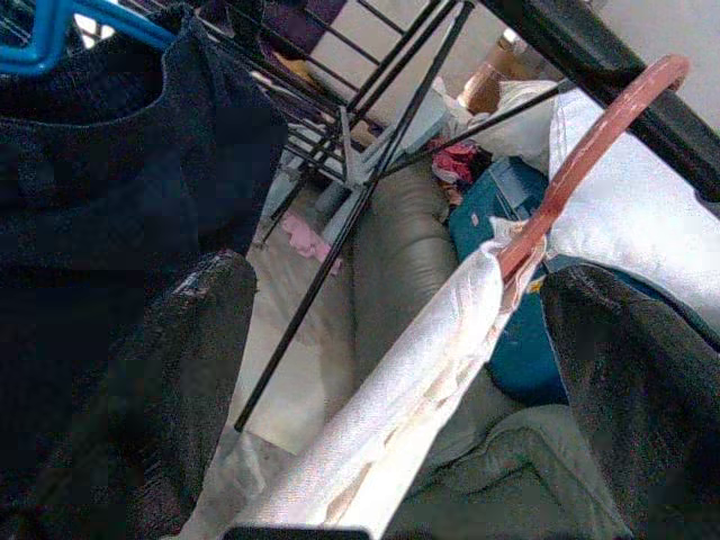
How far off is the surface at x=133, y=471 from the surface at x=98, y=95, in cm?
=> 19.6cm
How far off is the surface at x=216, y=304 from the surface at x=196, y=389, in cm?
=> 1.5cm
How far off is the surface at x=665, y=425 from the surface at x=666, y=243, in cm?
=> 65.6cm
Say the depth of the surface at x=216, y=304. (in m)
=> 0.079m
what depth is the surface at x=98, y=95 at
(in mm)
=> 203mm
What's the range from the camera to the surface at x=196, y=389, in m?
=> 0.073m
